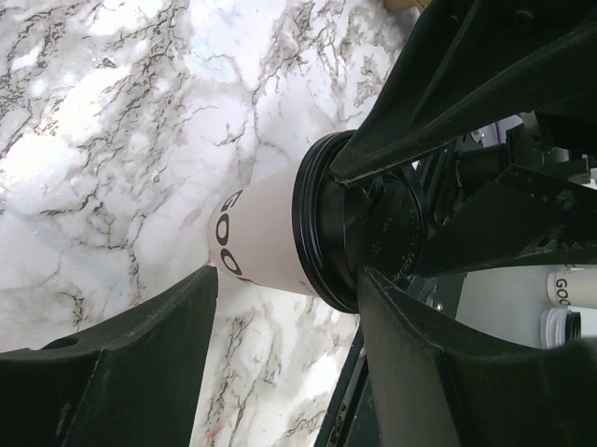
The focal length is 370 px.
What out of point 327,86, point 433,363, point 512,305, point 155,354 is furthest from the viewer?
point 512,305

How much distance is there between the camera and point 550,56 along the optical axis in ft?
0.304

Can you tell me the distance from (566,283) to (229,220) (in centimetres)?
74.5

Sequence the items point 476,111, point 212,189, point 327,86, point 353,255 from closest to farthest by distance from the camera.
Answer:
point 476,111, point 353,255, point 212,189, point 327,86

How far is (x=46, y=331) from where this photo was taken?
0.580ft

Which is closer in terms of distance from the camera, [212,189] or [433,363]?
[433,363]

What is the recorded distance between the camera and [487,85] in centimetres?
10.6

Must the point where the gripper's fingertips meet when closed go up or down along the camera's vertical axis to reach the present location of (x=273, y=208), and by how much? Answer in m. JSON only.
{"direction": "up", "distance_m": 0.028}

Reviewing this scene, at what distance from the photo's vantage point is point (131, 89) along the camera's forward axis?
216 mm

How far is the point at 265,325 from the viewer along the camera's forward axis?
0.265 m

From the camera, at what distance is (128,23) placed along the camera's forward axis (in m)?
0.218

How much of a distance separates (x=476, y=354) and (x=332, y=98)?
31.2 centimetres

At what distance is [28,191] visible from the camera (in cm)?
17.8

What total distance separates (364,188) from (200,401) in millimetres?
167

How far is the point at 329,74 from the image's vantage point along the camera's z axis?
34.0 cm

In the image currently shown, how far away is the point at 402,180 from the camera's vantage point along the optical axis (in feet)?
0.618

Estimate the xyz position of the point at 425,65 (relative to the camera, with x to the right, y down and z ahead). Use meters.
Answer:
(0.049, -0.063, 0.142)

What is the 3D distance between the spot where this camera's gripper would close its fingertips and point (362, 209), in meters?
0.046

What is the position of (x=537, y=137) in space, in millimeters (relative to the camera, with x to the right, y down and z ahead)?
(117, -45, 179)

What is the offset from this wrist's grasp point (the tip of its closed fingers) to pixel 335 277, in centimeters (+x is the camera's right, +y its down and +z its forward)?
(2.1, 0.2, 0.5)

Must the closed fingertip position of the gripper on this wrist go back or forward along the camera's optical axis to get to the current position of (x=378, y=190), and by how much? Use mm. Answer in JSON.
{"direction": "forward", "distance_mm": 24}

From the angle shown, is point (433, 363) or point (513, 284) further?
point (513, 284)

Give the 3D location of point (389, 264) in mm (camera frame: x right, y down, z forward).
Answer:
(42, 17, 174)

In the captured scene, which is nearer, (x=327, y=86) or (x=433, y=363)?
(x=433, y=363)

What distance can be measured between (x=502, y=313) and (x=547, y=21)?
0.536 meters

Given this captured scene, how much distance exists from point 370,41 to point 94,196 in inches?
12.83

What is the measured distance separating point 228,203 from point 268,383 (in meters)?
0.132
